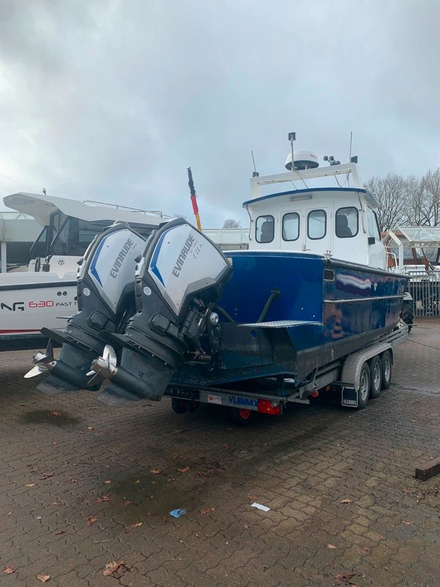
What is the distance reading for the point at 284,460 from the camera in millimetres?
4395

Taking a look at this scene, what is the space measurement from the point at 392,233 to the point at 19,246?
18.1 metres

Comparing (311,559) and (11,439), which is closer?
(311,559)

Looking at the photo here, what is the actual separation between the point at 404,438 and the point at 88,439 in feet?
11.5

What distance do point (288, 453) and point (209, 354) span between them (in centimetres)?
128

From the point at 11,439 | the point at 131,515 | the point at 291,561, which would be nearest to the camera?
the point at 291,561

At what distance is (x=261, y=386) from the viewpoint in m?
4.76

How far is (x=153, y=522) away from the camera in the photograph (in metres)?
3.25

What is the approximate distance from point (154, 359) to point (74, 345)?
0.89 metres

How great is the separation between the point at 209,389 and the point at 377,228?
502 centimetres

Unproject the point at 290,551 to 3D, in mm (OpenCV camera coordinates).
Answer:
(453, 1653, 2908)

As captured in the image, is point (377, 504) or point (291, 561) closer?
point (291, 561)

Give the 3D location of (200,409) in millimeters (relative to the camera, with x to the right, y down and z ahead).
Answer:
(-261, 1569, 6141)

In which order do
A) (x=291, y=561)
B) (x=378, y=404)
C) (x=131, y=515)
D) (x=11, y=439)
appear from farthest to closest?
(x=378, y=404) > (x=11, y=439) > (x=131, y=515) > (x=291, y=561)

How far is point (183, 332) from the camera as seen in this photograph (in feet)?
12.3

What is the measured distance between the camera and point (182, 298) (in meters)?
3.73

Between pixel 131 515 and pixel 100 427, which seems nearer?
pixel 131 515

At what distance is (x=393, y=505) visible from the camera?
3.52m

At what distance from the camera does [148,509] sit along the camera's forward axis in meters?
3.44

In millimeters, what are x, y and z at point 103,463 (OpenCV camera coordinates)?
(-1104, 1614, 4297)

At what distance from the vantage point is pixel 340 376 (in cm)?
596

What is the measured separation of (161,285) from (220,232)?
21404mm

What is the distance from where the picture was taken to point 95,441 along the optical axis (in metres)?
4.94
